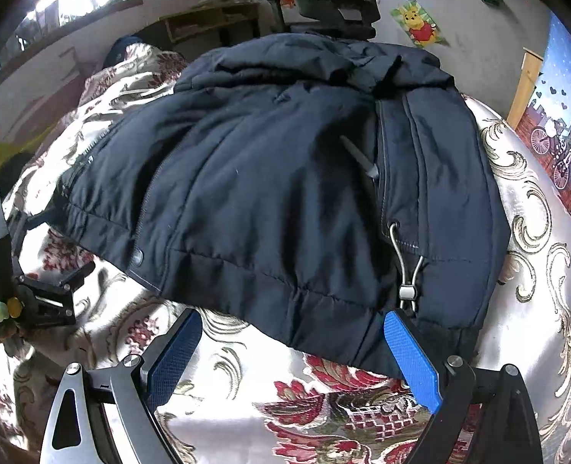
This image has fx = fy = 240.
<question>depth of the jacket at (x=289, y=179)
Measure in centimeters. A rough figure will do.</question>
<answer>About 16 centimetres.</answer>
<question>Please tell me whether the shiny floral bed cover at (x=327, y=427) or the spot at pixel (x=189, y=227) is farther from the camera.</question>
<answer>Farther: the spot at pixel (x=189, y=227)</answer>
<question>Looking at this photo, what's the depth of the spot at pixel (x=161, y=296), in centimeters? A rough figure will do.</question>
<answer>16 centimetres from the camera.</answer>
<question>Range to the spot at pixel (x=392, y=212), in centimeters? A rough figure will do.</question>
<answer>It's about 15 centimetres away.</answer>
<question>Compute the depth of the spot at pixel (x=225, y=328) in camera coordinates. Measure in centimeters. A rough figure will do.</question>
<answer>Roughly 17 centimetres.</answer>
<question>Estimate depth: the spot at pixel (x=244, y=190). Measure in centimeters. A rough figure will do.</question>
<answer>16 centimetres or so.</answer>
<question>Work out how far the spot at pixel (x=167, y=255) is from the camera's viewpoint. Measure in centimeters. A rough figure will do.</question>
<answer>16 centimetres, roughly.</answer>
